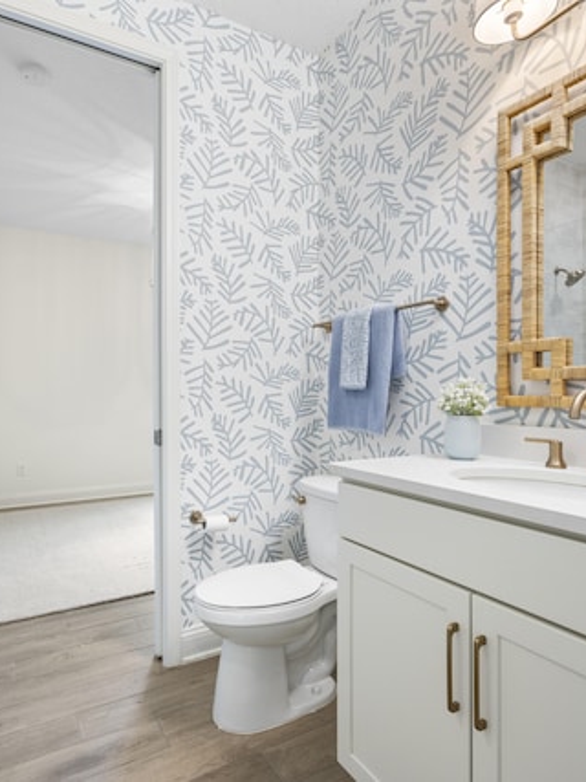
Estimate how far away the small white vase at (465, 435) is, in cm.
139.9
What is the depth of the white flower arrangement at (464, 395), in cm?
140.0
